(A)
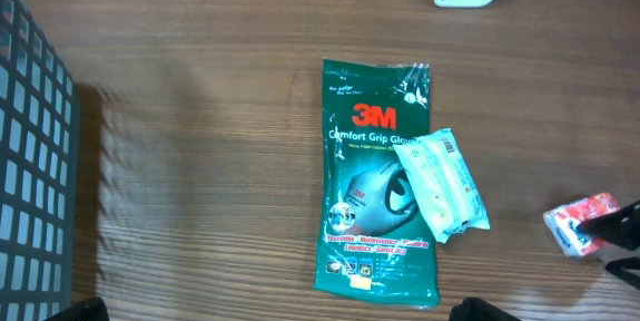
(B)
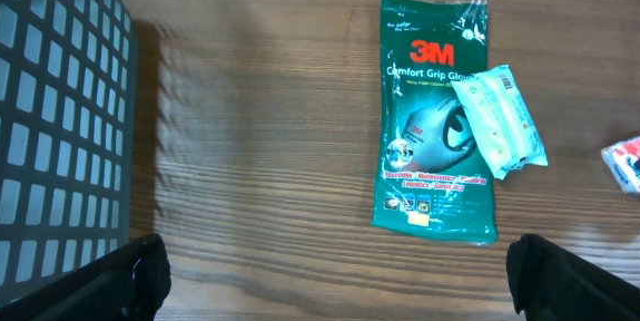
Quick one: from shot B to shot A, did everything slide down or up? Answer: down
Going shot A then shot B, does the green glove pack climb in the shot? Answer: yes
